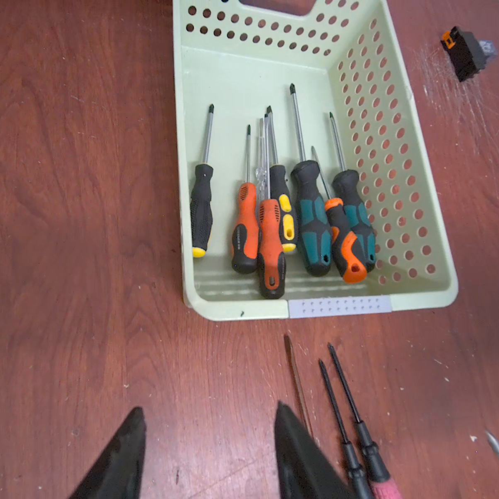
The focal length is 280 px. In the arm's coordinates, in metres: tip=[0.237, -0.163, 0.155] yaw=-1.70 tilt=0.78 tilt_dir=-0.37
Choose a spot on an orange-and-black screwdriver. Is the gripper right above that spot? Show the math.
Orange-and-black screwdriver: at (245, 233)
Spot straight below the gripper: (174, 369)
Gap right in the image: about 0.059 m
Gap up in the image: about 0.108 m
Image right, in the arm's axes = (cos(yaw), sin(yaw)) = (cos(-1.70), sin(-1.70)) = (-0.129, -0.992)
Image up, in the arm's axes = (-sin(yaw), cos(yaw)) = (0.992, -0.129)
Move = gap right * image right + gap up * image up = 0.059 * (-0.129, -0.992) + 0.108 * (0.992, -0.129) = (0.100, -0.072) m
Target = tip + move = (0.237, -0.163) + (0.100, -0.072) = (0.337, -0.235) m
Distance to move = sqrt(0.100^2 + (-0.072)^2) = 0.123 m
Lined up (within 0.02 m)? 0.123 >= 0.02, so no
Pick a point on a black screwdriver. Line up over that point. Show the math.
Black screwdriver: at (383, 479)
Spot straight below the gripper: (174, 369)
Gap right in the image: about 0.175 m
Gap up in the image: about -0.083 m
Image right, in the arm's axes = (cos(yaw), sin(yaw)) = (cos(-1.70), sin(-1.70)) = (-0.129, -0.992)
Image up, in the arm's axes = (-sin(yaw), cos(yaw)) = (0.992, -0.129)
Move = gap right * image right + gap up * image up = 0.175 * (-0.129, -0.992) + (-0.083) * (0.992, -0.129) = (-0.105, -0.163) m
Target = tip + move = (0.237, -0.163) + (-0.105, -0.163) = (0.132, -0.326) m
Distance to move = sqrt((-0.105)^2 + (-0.163)^2) = 0.194 m
Lined up already (within 0.02 m)? 0.194 >= 0.02, so no
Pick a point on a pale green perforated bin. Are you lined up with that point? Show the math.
Pale green perforated bin: at (245, 50)
Spot straight below the gripper: (174, 369)
Gap right in the image: about 0.071 m
Gap up in the image: about 0.325 m
Image right, in the arm's axes = (cos(yaw), sin(yaw)) = (cos(-1.70), sin(-1.70)) = (-0.129, -0.992)
Image up, in the arm's axes = (-sin(yaw), cos(yaw)) = (0.992, -0.129)
Move = gap right * image right + gap up * image up = 0.071 * (-0.129, -0.992) + 0.325 * (0.992, -0.129) = (0.313, -0.112) m
Target = tip + move = (0.237, -0.163) + (0.313, -0.112) = (0.550, -0.275) m
Distance to move = sqrt(0.313^2 + (-0.112)^2) = 0.332 m
Lined up (within 0.02 m)? 0.332 >= 0.02, so no
